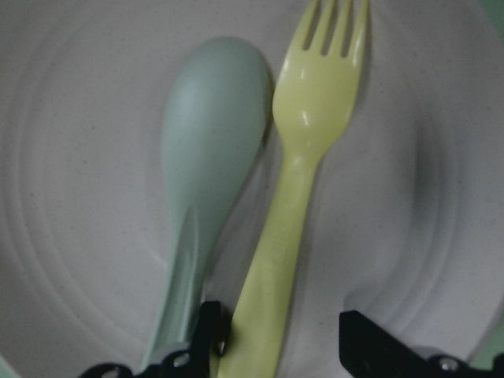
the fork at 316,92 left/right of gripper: right
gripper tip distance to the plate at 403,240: 63mm
